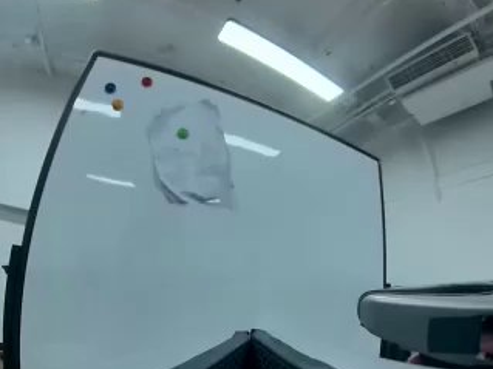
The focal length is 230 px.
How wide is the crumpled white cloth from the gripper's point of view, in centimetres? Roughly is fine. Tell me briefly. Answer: Approximately 22 cm.
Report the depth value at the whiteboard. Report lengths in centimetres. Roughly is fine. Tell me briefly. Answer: Estimated at 60 cm.
